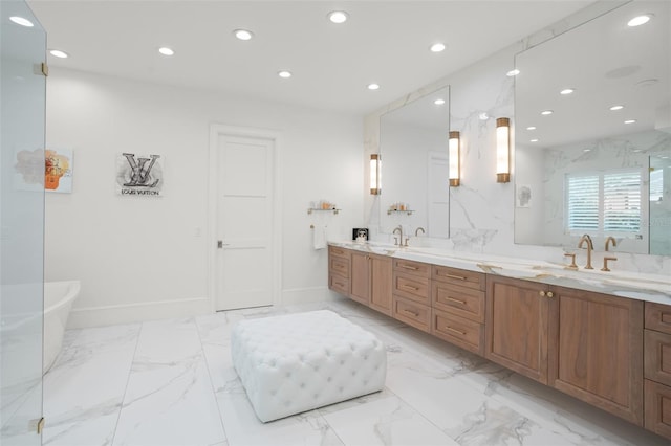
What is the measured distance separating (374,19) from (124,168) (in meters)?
3.12

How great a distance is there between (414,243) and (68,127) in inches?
160

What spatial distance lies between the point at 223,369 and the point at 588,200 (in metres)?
3.08

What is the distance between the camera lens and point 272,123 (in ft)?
15.4

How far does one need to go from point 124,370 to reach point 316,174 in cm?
322

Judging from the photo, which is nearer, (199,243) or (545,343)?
(545,343)

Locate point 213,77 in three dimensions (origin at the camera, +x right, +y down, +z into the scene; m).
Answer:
(-1.37, -1.63, 3.92)

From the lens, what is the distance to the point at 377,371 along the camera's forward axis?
7.90 feet

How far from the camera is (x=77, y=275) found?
3.77 meters

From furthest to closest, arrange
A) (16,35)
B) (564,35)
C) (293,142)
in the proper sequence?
(293,142)
(564,35)
(16,35)

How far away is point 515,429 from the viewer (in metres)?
2.04

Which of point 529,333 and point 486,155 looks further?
point 486,155

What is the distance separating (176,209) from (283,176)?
1418 mm

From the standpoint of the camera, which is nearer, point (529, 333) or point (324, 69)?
point (529, 333)

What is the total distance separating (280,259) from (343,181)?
4.81ft

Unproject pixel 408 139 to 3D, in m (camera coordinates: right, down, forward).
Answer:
(0.91, -1.04, 4.34)

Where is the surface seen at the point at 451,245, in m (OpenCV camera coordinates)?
(1.24, 0.24, 3.72)

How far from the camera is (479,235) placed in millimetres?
3391

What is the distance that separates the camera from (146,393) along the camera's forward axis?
2438 mm

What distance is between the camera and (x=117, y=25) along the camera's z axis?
2869mm

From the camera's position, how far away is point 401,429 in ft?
6.64

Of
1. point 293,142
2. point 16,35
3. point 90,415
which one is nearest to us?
point 16,35

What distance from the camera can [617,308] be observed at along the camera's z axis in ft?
6.16
